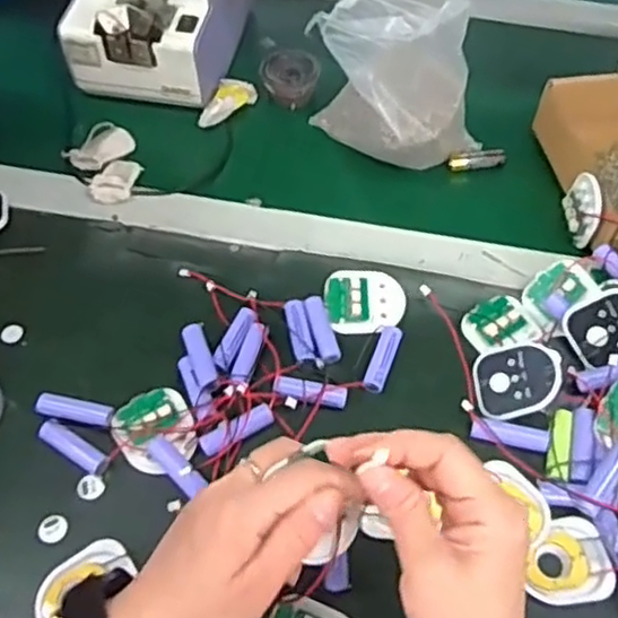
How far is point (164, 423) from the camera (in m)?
0.506
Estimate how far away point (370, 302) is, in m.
0.560
